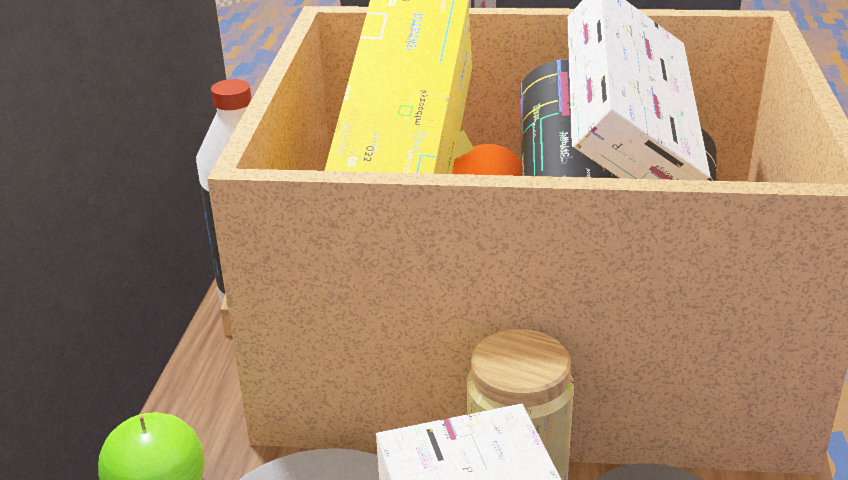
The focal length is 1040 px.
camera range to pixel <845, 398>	217 cm.
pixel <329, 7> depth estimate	88 cm.
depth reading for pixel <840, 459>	202 cm.
